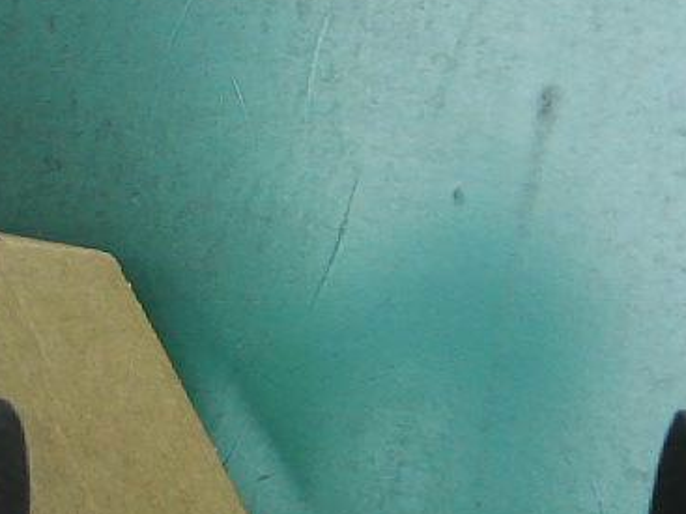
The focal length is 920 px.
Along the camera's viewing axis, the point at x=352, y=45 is 0.283 m out.
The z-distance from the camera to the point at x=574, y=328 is 0.276 m.
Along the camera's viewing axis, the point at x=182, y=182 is 0.293 m out.
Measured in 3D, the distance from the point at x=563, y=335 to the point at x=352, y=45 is 0.109 m.
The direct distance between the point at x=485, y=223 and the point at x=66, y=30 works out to 0.148 m.
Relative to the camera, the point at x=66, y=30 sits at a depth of 0.298 m.
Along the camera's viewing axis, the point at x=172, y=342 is 0.296 m out.
